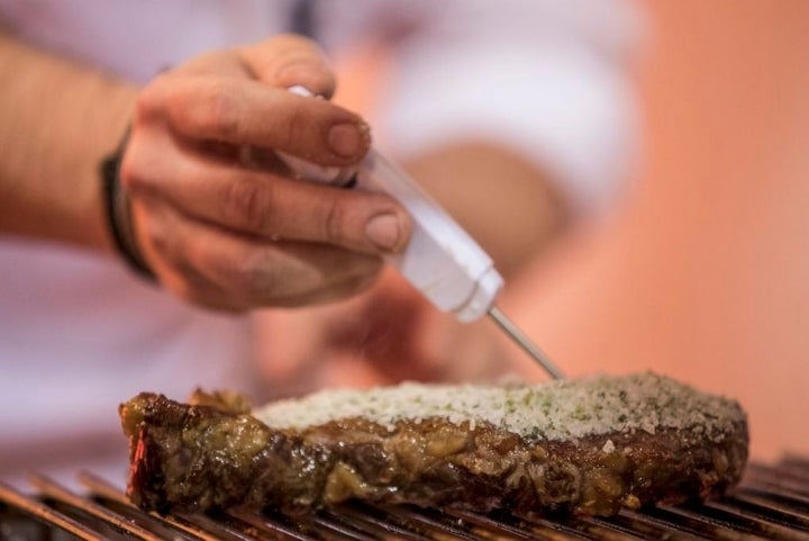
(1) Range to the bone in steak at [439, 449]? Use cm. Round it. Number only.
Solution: 49
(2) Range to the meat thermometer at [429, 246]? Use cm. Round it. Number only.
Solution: 53
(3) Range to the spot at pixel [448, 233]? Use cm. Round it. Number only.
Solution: 54
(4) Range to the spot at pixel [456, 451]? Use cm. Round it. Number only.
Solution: 49
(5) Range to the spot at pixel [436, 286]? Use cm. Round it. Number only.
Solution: 54
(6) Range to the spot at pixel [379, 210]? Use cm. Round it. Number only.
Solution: 53
